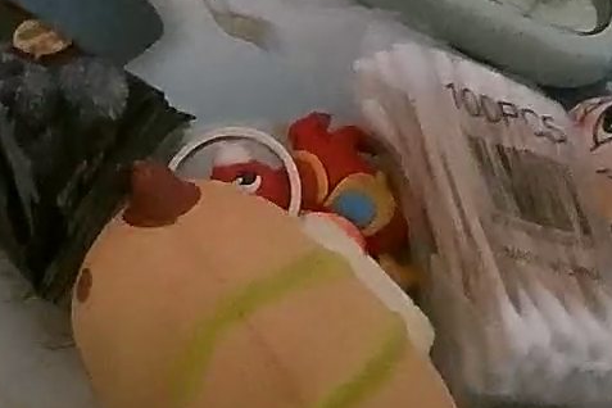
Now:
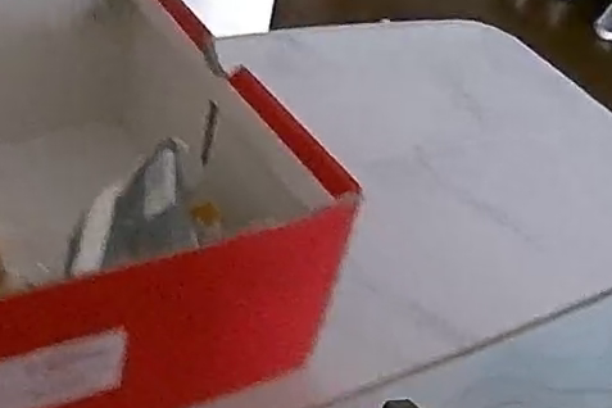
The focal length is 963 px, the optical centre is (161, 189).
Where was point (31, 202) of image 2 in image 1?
out of view
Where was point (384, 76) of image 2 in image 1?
out of view
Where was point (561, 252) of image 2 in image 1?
out of view
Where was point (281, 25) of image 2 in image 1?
out of view
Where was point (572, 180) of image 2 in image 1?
out of view
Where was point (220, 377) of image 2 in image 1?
out of view
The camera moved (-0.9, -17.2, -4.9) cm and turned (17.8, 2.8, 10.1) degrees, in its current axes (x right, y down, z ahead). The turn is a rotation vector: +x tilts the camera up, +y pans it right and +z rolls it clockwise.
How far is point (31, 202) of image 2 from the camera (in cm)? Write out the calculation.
Same point in image 1: out of view, so can't triangulate
Depth by eye ≈ 50.1 cm
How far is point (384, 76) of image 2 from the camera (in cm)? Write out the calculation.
Same point in image 1: out of view, so can't triangulate
Depth by eye ≈ 63.7 cm
